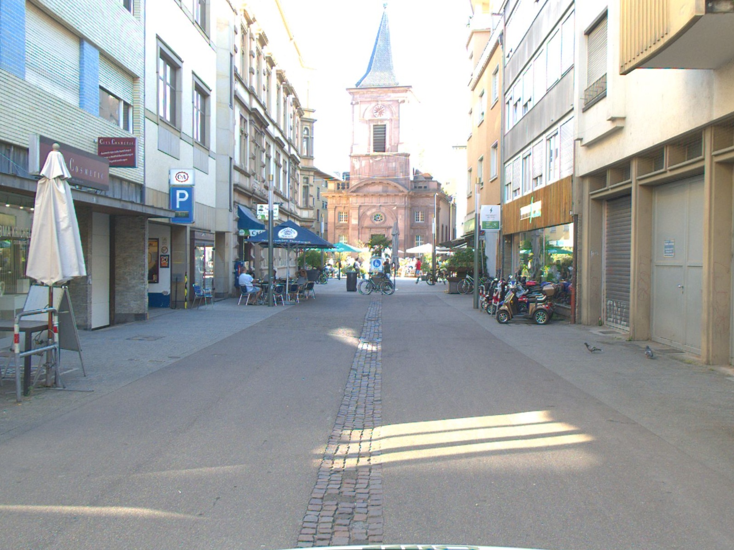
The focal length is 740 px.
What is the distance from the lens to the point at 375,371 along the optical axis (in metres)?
11.4

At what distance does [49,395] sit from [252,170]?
2713 cm

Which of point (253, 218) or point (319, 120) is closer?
point (253, 218)

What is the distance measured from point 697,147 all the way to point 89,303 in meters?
12.4

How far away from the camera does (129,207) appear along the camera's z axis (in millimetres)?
15569

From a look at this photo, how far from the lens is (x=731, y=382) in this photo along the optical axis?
990 centimetres

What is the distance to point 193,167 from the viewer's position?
24542 mm

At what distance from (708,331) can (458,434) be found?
6824mm

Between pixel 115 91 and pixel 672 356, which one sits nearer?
pixel 672 356

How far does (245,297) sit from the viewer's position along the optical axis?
31294mm

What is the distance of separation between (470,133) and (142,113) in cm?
2881

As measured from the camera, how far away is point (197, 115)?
966 inches

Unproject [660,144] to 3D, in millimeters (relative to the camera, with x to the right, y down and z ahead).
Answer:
(5594, -2367, 13989)

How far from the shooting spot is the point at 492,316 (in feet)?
72.1

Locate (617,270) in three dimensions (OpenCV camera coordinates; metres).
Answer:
(6.17, -0.11, 18.13)

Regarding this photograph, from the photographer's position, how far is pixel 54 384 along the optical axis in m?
8.97

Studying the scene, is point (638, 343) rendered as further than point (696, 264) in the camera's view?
Yes

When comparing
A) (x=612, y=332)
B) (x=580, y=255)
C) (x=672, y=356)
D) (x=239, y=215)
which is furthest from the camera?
(x=239, y=215)

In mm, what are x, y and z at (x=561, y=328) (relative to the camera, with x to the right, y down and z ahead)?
(4739, 1251, 17965)

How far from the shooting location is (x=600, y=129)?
16.9m

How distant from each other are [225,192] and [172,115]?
5.71 metres

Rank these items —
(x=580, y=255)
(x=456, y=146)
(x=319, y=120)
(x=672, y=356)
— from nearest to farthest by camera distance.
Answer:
1. (x=672, y=356)
2. (x=580, y=255)
3. (x=319, y=120)
4. (x=456, y=146)

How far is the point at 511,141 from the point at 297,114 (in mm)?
26625
